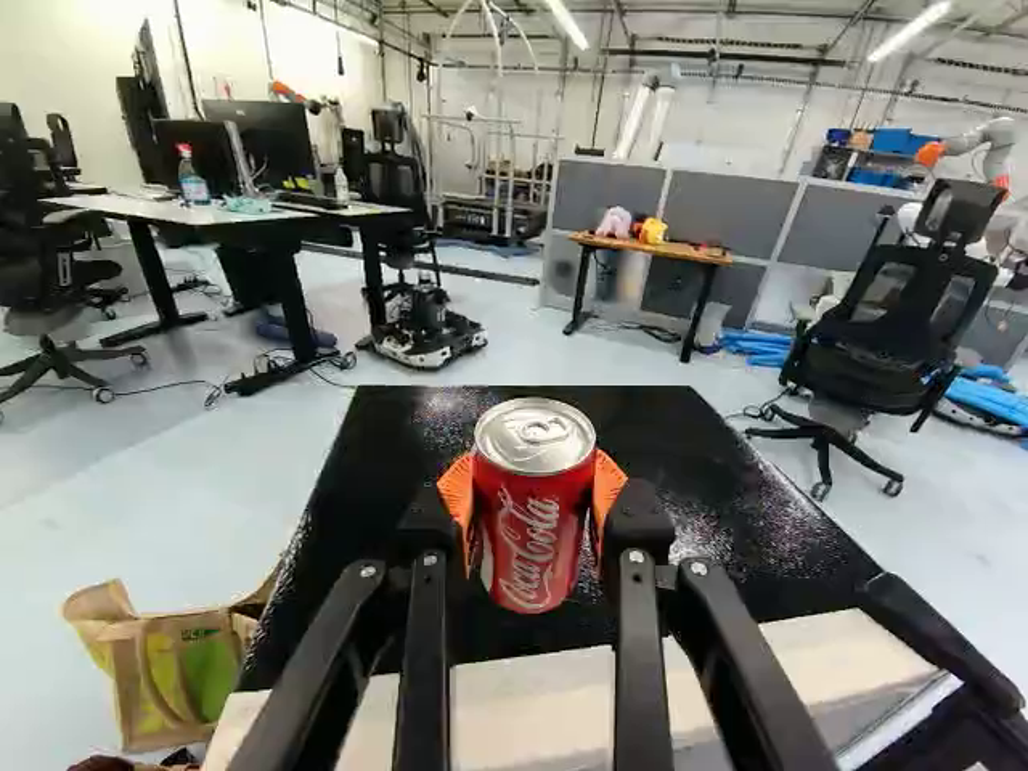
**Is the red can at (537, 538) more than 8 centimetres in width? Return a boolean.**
false

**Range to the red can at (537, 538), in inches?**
~7 inches

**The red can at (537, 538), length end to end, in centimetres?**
~11 centimetres

